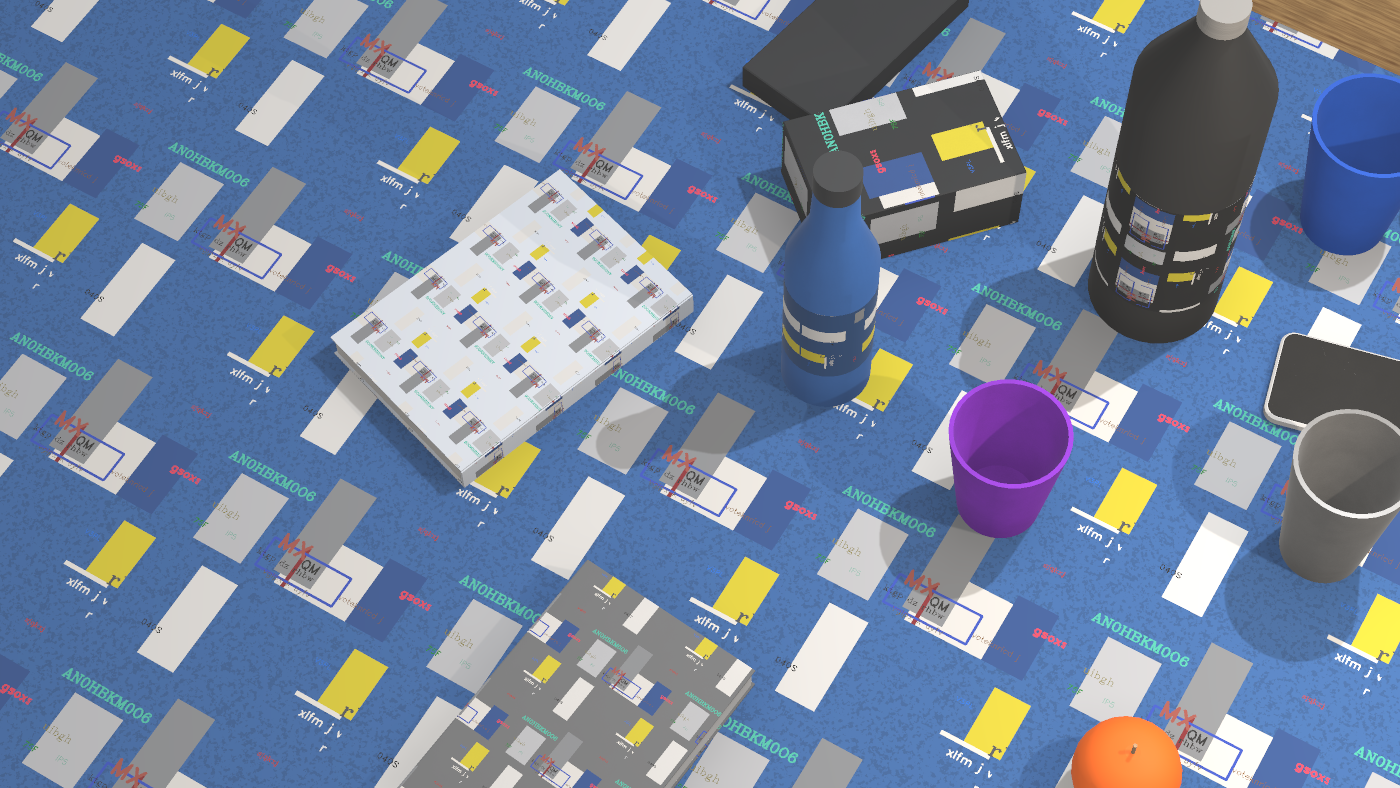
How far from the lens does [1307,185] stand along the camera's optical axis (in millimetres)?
1822

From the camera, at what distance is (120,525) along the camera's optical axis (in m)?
1.759

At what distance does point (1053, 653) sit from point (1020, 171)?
330mm

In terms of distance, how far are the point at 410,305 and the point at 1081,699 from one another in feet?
1.682

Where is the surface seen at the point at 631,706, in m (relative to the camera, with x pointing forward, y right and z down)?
(1.671, -0.042, 0.192)

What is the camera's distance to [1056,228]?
1.867 m

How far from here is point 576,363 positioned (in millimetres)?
1792

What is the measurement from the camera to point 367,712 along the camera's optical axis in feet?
5.554

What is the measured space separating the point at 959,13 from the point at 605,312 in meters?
0.363

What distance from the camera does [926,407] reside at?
5.899ft

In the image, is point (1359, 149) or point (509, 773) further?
point (1359, 149)

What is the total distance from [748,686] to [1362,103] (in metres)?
0.569

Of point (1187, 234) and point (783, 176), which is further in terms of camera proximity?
point (783, 176)

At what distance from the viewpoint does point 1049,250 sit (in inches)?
73.17

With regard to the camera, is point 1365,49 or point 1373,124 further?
point 1365,49

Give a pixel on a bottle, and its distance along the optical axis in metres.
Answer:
[1182, 174], 1.651 metres

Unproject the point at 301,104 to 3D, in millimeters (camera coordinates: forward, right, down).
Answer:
(1924, -282, -205)

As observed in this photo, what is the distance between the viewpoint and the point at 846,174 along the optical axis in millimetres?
1612
